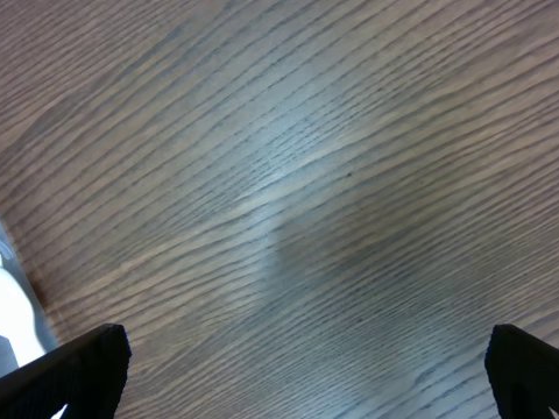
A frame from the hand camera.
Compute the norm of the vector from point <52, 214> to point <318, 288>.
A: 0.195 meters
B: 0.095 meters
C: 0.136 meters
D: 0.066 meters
A
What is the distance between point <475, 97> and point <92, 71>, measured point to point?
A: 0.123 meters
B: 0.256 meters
B
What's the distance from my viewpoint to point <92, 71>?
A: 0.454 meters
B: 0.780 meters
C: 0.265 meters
C
